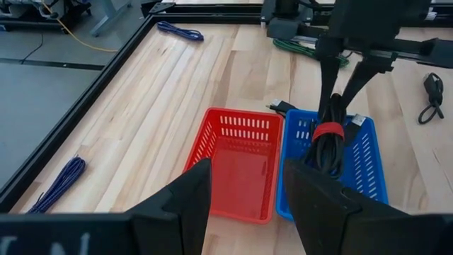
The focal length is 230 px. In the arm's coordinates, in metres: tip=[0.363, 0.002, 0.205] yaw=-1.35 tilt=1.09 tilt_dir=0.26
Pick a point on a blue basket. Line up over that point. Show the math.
Blue basket: pixel (362, 177)
Where the gripper would land: below the image
Error right in the image ≈ 0.148 m
Error up in the image ≈ 0.092 m
Image right, in the arm's axes = (cos(yaw), sin(yaw)) = (cos(-1.35), sin(-1.35)) = (0.219, -0.976)
Image up, in the arm's axes = (-sin(yaw), cos(yaw)) = (0.976, 0.219)
Move = error right · image right + error up · image up = 0.148 · (0.219, -0.976) + 0.092 · (0.976, 0.219) = (0.122, -0.124) m
Target = tip + move = (0.363, 0.002) + (0.122, -0.124) = (0.485, -0.122) m
Distance to move = √(0.122² + (-0.124)²) = 0.174 m
Lined up before the move (within 0.02 m)? 0.174 ≥ 0.02, so no
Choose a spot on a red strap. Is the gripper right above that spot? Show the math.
Red strap: pixel (329, 127)
Where the gripper would land: below the image
Error right in the image ≈ 0.084 m
Error up in the image ≈ 0.094 m
Image right, in the arm's axes = (cos(yaw), sin(yaw)) = (cos(-1.35), sin(-1.35)) = (0.219, -0.976)
Image up, in the arm's axes = (-sin(yaw), cos(yaw)) = (0.976, 0.219)
Move = error right · image right + error up · image up = 0.084 · (0.219, -0.976) + 0.094 · (0.976, 0.219) = (0.110, -0.061) m
Target = tip + move = (0.363, 0.002) + (0.110, -0.061) = (0.473, -0.059) m
Distance to move = √(0.110² + (-0.061)²) = 0.126 m
Lined up (within 0.02 m)? 0.126 ≥ 0.02, so no
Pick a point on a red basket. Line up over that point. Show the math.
Red basket: pixel (238, 139)
Where the gripper would land: below the image
Error right in the image ≈ -0.011 m
Error up in the image ≈ 0.181 m
Image right, in the arm's axes = (cos(yaw), sin(yaw)) = (cos(-1.35), sin(-1.35)) = (0.219, -0.976)
Image up, in the arm's axes = (-sin(yaw), cos(yaw)) = (0.976, 0.219)
Move = error right · image right + error up · image up = -0.011 · (0.219, -0.976) + 0.181 · (0.976, 0.219) = (0.174, 0.050) m
Target = tip + move = (0.363, 0.002) + (0.174, 0.050) = (0.537, 0.052) m
Distance to move = √(0.174² + 0.050²) = 0.181 m
Lined up before the move (within 0.02 m)? 0.181 ≥ 0.02, so no
